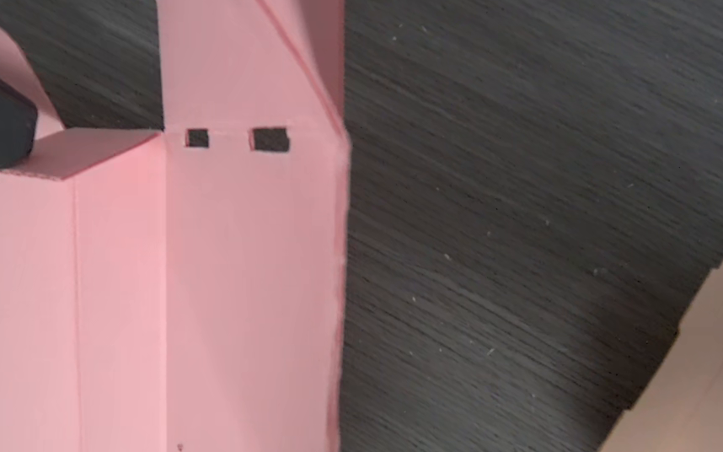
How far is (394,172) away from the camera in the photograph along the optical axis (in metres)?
0.218

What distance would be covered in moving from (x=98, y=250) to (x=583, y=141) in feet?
0.573

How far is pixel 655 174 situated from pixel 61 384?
0.729ft

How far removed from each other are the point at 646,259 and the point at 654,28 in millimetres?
79

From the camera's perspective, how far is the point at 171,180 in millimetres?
175

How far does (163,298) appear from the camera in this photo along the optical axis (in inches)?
7.06

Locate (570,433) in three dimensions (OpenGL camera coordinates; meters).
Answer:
(0.075, -0.072, -0.208)

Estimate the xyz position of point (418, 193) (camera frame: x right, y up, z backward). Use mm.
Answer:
(20, 11, -217)

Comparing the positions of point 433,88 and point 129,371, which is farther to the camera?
point 433,88

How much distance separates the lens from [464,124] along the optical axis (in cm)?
21.8

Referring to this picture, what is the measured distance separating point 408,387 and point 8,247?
148mm

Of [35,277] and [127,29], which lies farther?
[127,29]

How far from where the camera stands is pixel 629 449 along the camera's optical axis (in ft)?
0.559

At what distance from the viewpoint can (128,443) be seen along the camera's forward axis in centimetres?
18.8

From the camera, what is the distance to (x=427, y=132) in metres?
0.218

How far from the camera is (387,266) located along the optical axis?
0.707ft

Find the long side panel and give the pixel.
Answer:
(255, 321)
